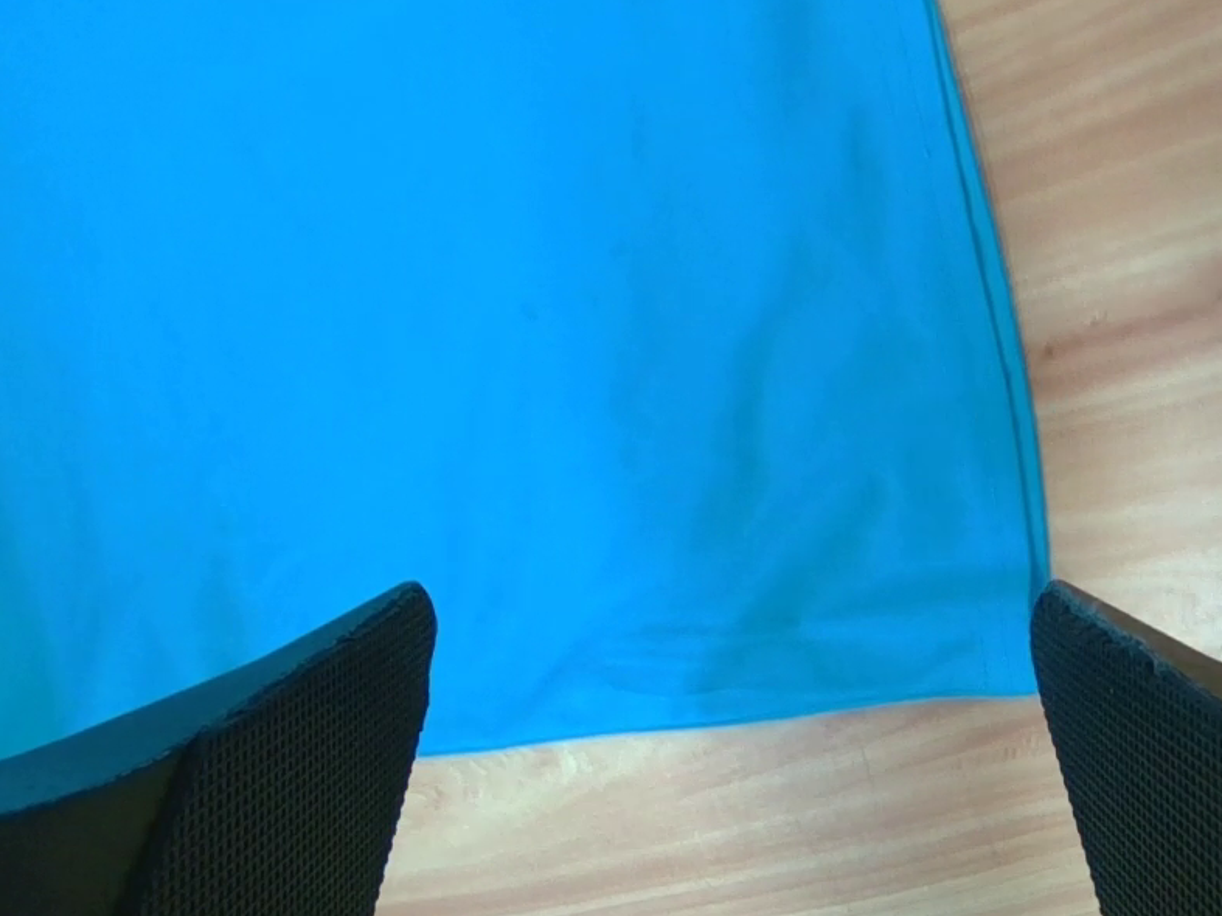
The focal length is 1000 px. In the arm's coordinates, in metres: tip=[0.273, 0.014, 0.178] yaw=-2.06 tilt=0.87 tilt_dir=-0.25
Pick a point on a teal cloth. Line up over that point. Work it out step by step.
Teal cloth: pixel (364, 252)
Spot straight below the gripper: (890, 506)
Offset right in the picture ≈ -0.186 m
Offset up in the picture ≈ 0.088 m
Picture right, in the arm's axes = (cos(yaw), sin(yaw)) = (cos(-2.06), sin(-2.06)) = (-0.470, -0.883)
Picture up, in the arm's axes = (-sin(yaw), cos(yaw)) = (0.883, -0.470)
Move = offset right × picture right + offset up × picture up = -0.186 × (-0.470, -0.883) + 0.088 × (0.883, -0.470) = (0.165, 0.123) m
Goal = tip + move = (0.273, 0.014) + (0.165, 0.123) = (0.438, 0.137) m
Length of the move = √(0.165² + 0.123²) = 0.206 m
Lined up already (within 0.02 m)? 0.206 ≥ 0.02, so no
